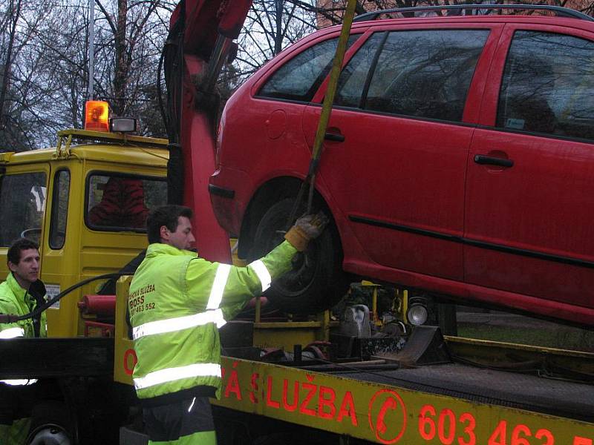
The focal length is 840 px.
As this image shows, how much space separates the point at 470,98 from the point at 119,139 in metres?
3.55

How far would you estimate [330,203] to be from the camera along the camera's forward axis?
399 cm

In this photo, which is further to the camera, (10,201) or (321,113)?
(10,201)

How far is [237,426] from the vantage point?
4.29 meters

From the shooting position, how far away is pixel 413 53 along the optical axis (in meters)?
3.92

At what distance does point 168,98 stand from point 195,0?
0.75m

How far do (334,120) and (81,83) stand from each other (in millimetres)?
16186

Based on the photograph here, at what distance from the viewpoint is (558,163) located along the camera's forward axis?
320 cm

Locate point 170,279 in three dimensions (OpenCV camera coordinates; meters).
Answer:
(-0.55, 0.25, 3.65)

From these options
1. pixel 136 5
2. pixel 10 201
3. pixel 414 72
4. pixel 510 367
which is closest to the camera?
pixel 414 72

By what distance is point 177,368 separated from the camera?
354 centimetres

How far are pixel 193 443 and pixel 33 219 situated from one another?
10.6 feet

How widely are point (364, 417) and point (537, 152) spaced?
1.26 m

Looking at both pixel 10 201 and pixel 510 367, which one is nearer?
pixel 510 367

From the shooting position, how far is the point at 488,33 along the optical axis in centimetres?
368

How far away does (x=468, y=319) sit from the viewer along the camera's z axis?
16141 mm

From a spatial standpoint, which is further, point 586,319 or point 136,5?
point 136,5

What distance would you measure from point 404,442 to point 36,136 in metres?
19.5

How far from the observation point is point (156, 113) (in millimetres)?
16312

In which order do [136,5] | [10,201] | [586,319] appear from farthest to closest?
[136,5] → [10,201] → [586,319]

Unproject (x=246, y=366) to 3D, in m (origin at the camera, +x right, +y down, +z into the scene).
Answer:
(-0.24, 0.69, 4.01)

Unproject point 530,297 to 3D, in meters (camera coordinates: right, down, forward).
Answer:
(0.94, 0.30, 3.38)

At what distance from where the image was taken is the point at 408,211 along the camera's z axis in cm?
367
